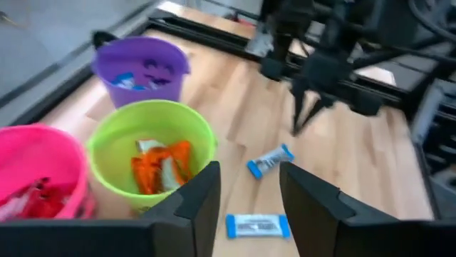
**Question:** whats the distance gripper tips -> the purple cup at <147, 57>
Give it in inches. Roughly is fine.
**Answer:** Distance is 16 inches.

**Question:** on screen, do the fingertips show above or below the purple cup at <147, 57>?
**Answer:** The fingertips appear below the purple cup at <147, 57> in the 2D image.

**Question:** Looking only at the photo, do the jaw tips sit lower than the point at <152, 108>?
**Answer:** Yes.

